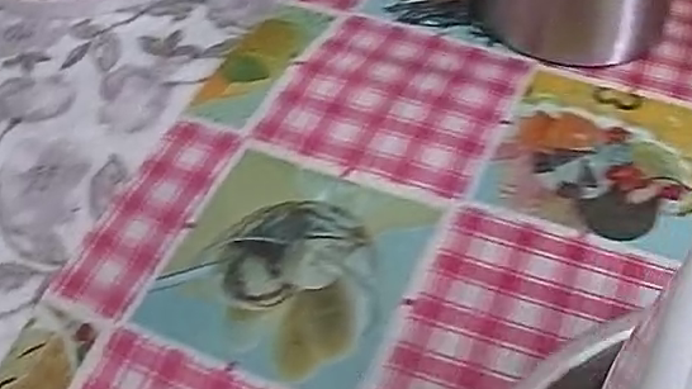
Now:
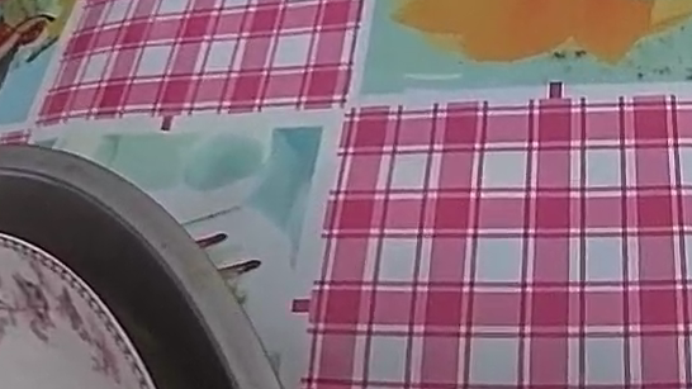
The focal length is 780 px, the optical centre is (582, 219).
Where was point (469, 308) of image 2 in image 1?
out of view
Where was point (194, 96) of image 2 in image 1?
out of view
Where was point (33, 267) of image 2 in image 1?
out of view
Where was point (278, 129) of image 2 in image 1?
out of view
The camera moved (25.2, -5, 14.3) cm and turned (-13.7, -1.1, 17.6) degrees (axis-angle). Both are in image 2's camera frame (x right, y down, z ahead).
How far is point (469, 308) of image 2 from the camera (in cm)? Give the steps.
Match in image 1: out of view, so can't triangulate
Estimated depth ~ 18.9 cm
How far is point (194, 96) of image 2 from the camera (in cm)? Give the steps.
Match in image 1: out of view, so can't triangulate
Estimated depth ~ 22.5 cm
